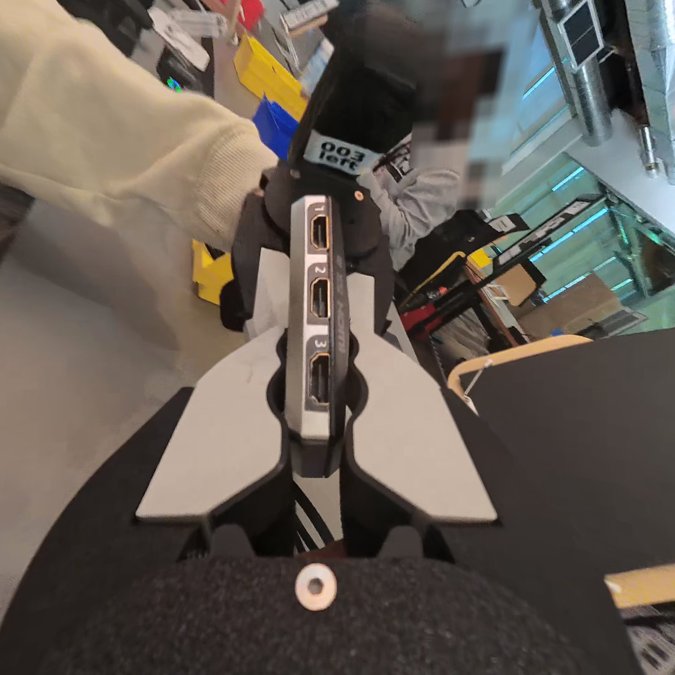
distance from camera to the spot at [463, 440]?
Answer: approx. 7.9 cm
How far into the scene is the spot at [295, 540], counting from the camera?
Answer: approx. 32.1 cm
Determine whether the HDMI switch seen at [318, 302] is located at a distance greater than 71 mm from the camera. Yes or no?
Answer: yes
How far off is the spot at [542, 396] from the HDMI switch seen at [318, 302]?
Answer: approx. 51.8 cm
